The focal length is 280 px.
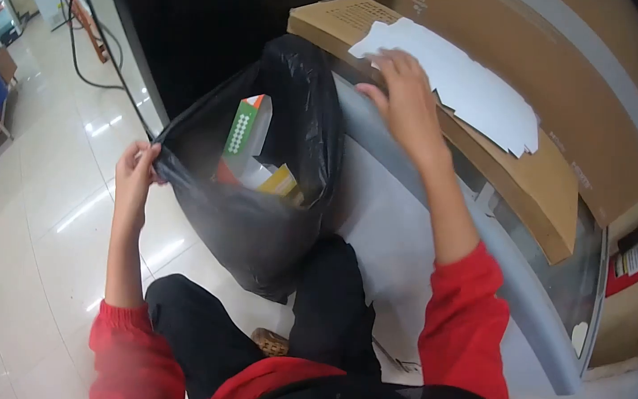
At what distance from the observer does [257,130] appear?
576 mm

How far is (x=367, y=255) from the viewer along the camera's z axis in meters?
0.64

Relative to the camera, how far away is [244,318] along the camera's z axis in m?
0.94

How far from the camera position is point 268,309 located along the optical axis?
1019mm

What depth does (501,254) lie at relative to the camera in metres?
0.33

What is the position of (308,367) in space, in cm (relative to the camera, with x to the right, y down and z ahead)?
(-0.8, 28.3, 40.8)

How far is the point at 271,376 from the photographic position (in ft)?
1.30

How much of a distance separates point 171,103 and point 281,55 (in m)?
0.33

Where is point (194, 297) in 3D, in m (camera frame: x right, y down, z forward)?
(-0.285, 0.227, 0.564)

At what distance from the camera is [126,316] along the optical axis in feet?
0.82

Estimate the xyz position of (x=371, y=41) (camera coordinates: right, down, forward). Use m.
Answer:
(0.097, -0.263, 0.404)

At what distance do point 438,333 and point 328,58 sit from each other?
450 mm

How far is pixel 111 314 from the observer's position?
0.773ft

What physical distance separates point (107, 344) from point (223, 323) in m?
0.35

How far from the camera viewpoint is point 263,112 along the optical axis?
557 mm
